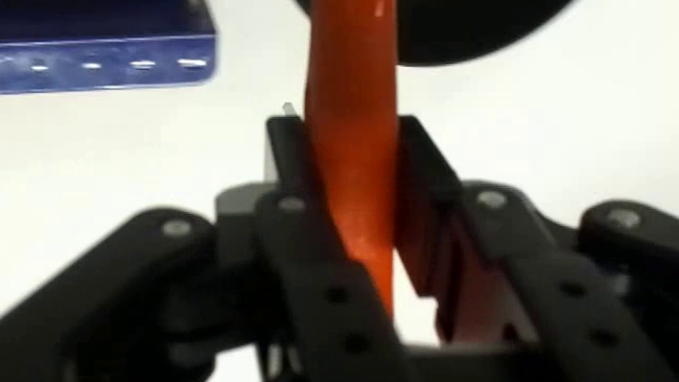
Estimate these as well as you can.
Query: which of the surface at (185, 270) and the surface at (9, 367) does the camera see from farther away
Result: the surface at (185, 270)
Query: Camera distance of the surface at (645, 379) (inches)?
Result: ~3.5 inches
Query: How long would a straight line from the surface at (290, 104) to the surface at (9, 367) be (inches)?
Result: ~12.9 inches
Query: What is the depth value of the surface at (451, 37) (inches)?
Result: ~13.9 inches
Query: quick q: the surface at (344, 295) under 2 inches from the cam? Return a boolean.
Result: false
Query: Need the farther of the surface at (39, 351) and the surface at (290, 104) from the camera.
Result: the surface at (290, 104)
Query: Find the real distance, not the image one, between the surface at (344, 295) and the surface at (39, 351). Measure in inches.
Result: ~1.5 inches
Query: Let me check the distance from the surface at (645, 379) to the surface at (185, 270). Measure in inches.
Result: ~2.4 inches
